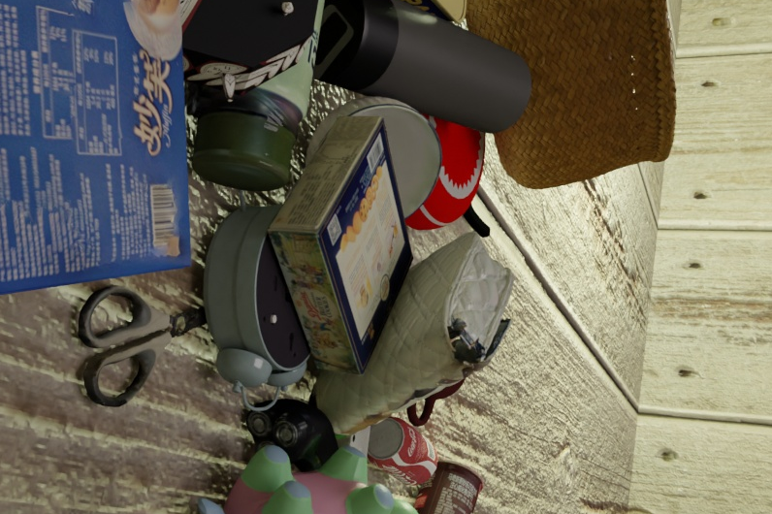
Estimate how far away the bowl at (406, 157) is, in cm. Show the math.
Edges: (321, 121), (435, 185)
Physical size: about 11.1 cm
Size in the image = sqrt((435 - 321)^2 + (185 - 121)^2) = 131 px
Focal length: about 890 px
Distance from the camera = focal length * physical size / size in the image = 890 * 11.1 / 131 = 75.4 cm
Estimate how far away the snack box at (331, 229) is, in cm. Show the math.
Edges: (317, 149), (364, 370)
Physical size: about 17.5 cm
Size in the image = sqrt((364 - 317)^2 + (370 - 149)^2) = 226 px
Distance from the camera = focal length * physical size / size in the image = 890 * 17.5 / 226 = 68.9 cm
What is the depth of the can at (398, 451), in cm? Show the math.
Edges: (369, 431), (435, 469)
Physical size: about 7.9 cm
Size in the image = sqrt((435 - 369)^2 + (469 - 431)^2) = 76 px
Distance from the camera = focal length * physical size / size in the image = 890 * 7.9 / 76 = 92.5 cm
